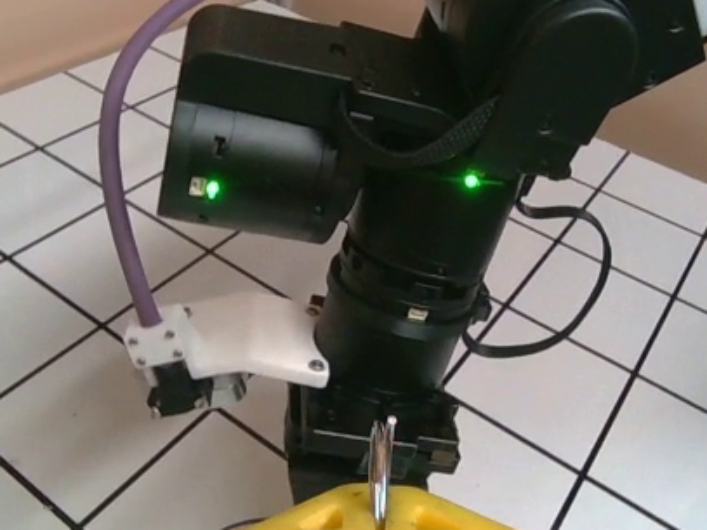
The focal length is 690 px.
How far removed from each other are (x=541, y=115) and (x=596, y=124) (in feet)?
0.055

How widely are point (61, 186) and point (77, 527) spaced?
300 mm

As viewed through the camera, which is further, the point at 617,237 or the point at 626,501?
the point at 617,237

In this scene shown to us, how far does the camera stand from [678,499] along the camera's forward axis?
39.7 cm

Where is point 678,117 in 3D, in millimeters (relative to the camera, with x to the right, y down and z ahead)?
(341, -155, 713)

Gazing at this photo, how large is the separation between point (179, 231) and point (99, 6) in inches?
14.30

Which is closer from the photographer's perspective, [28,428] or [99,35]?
[28,428]

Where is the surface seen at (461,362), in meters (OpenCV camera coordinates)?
(0.072, 0.065, 0.461)

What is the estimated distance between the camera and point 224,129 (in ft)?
0.679

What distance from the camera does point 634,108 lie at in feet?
2.417

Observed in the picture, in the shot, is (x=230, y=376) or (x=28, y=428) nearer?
(x=230, y=376)

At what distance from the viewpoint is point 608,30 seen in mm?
173

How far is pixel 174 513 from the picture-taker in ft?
1.185

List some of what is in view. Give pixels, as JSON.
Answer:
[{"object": "keyring", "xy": [381, 473]}]

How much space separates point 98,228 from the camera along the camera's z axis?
0.523 m

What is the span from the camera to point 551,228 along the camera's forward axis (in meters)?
0.582

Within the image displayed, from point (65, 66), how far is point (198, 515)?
554mm

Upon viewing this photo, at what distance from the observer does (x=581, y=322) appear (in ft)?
1.641
